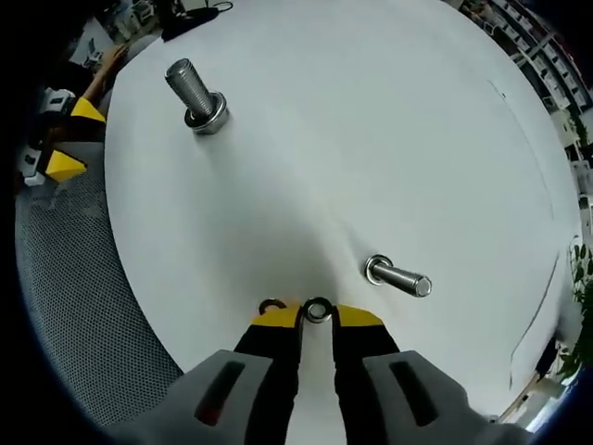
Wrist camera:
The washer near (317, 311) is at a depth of 12.3 centimetres.
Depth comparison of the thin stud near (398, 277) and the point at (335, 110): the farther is the point at (335, 110).
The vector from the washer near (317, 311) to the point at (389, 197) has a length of 9.5 centimetres.
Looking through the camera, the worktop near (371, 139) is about 13.6 centimetres away.
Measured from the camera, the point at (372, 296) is 12.5 centimetres away.
